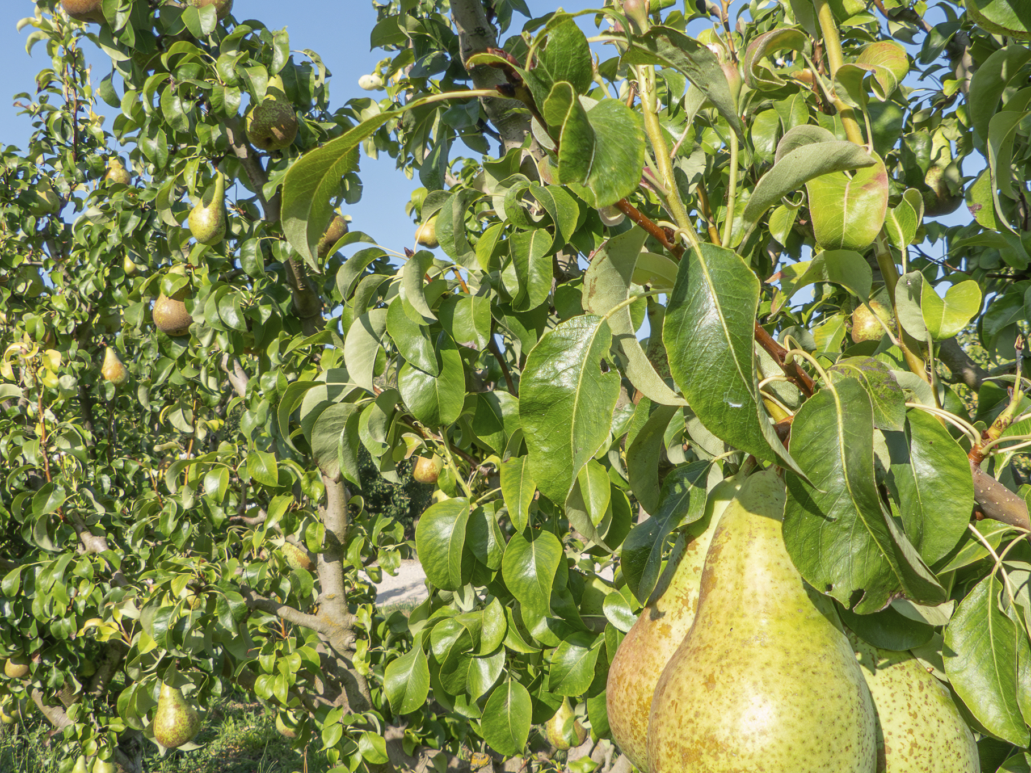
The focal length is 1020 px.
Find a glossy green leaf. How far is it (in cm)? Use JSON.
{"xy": [567, 402], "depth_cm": 35.1}
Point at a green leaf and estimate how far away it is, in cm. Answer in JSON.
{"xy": [848, 508], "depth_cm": 33.4}
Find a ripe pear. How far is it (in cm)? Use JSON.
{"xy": [764, 700], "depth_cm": 36.1}
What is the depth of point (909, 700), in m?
0.41
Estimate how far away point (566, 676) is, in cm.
59.6
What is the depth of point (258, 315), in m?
1.15
